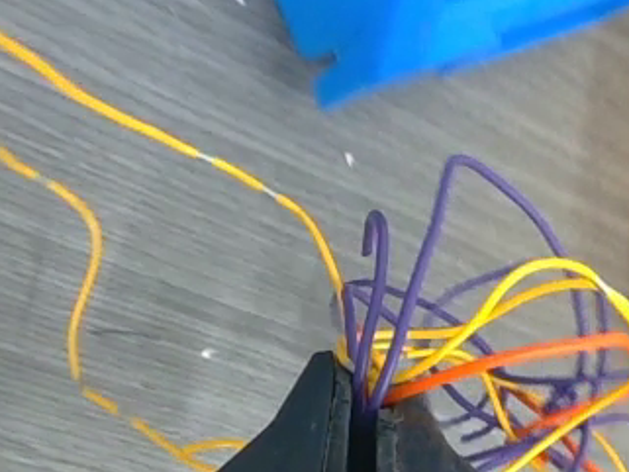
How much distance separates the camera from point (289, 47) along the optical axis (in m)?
0.26

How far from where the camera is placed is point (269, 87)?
0.25m

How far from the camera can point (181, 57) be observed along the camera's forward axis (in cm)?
24.1

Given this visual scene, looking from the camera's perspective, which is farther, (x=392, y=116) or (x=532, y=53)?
(x=532, y=53)

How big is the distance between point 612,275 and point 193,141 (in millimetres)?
159

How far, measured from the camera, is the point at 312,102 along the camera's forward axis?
0.26 metres

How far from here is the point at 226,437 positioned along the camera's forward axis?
0.757ft

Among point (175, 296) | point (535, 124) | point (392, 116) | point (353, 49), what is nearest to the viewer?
point (353, 49)

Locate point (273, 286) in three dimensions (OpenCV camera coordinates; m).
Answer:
(-0.011, 0.015, 0.243)

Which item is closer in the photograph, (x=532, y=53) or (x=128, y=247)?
(x=128, y=247)

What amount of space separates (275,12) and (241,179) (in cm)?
5.2

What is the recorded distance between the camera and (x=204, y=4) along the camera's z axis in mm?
246

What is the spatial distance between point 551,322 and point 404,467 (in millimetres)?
202

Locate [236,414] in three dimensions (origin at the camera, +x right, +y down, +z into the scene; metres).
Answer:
(-0.021, 0.049, 0.233)

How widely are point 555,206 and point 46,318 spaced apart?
17.2cm

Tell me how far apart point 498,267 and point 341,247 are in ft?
0.19

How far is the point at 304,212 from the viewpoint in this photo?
0.25 metres

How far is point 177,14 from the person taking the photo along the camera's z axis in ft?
0.80

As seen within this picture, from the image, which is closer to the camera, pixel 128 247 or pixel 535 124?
pixel 128 247

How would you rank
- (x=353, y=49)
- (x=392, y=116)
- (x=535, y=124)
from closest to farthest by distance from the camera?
(x=353, y=49) < (x=392, y=116) < (x=535, y=124)

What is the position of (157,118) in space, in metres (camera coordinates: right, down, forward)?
(-0.042, -0.031, 0.236)

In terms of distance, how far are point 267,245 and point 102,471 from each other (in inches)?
2.96

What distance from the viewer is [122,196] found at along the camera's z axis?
0.23 m
